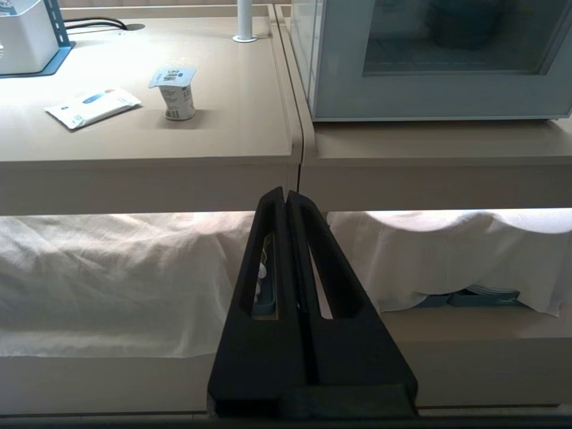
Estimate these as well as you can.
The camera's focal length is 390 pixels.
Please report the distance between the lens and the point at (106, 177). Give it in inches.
About 20.2 inches.
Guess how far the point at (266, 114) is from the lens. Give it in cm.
Depth: 60.3 centimetres.
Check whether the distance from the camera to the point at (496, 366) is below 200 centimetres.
yes
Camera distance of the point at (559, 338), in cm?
About 92.6 centimetres.
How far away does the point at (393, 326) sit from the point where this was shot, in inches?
Looks like 35.8 inches.
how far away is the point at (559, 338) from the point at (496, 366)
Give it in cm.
Straight line: 15.5 centimetres.
